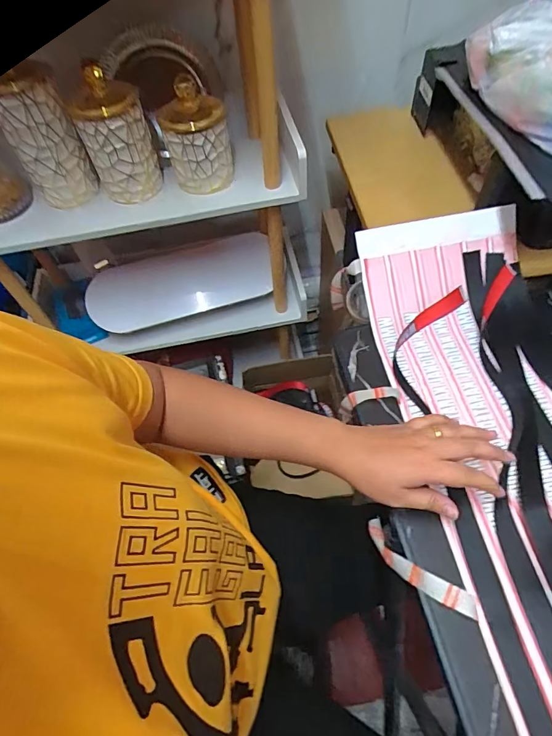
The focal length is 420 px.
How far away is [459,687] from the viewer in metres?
0.357

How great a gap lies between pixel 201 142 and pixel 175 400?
381 millimetres

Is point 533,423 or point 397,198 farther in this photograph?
point 397,198

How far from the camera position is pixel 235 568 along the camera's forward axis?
347 mm

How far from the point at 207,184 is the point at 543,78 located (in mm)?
450

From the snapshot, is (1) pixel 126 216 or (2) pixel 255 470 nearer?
(1) pixel 126 216

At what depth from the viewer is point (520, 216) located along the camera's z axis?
0.542 m

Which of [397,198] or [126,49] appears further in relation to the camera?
[126,49]

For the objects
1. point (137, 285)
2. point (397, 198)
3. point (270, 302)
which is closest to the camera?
point (397, 198)

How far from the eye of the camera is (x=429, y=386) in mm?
513

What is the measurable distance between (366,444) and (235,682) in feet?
0.753

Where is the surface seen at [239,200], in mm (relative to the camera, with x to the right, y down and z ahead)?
(-57, -264, 671)

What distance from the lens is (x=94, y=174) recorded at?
2.056ft

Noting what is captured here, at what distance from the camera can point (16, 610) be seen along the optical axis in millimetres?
192

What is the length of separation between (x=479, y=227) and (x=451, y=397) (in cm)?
23.0

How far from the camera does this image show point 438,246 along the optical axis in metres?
0.556

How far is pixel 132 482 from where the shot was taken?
269 mm

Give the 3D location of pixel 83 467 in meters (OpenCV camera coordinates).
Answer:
(-0.110, 0.057, 0.243)

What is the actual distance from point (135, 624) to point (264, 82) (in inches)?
19.16

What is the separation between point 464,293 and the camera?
0.562 m

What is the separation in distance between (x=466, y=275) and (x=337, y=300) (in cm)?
17.4

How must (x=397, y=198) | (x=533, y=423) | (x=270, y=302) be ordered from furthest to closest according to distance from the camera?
(x=270, y=302), (x=397, y=198), (x=533, y=423)

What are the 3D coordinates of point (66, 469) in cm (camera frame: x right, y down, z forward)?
(-11.5, 5.6, 23.3)
